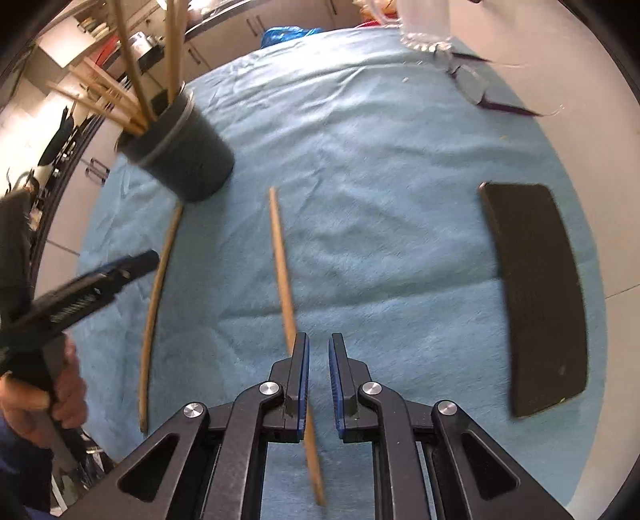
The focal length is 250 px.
Is the spot at pixel 351,229 nearer than 10 centimetres to the camera or not?
No.
Tell me which of the spot at pixel 479,359 and the spot at pixel 359,237 is more distant from the lens.
The spot at pixel 359,237.
What's the depth to the spot at pixel 332,403? Say it as you would aloud.
Fourteen centimetres.
How far back from the lens is the spot at pixel 259,310? Say it as you would aloud.
Seventeen centimetres.
Can you estimate how far the spot at pixel 445,134 is from the spot at pixel 479,359? Say it as you would aloud.
Eighteen centimetres.
Is the spot at pixel 217,247 less than 10 centimetres from the camera?
No.
